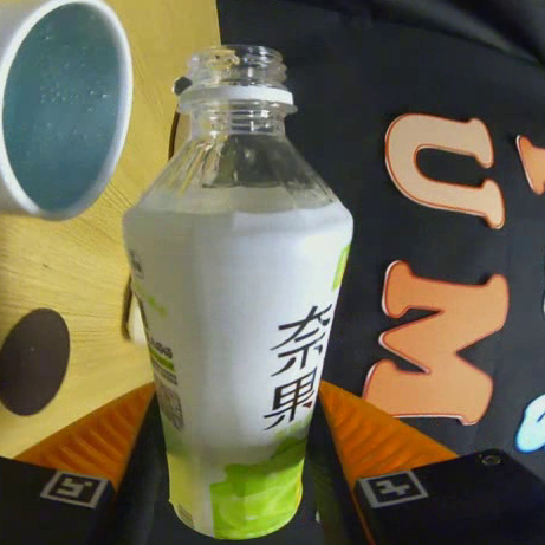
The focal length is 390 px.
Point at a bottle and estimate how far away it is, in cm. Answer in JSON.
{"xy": [237, 224], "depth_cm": 7.7}
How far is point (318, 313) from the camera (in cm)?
8.9
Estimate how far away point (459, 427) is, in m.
0.537
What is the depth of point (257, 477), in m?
0.100
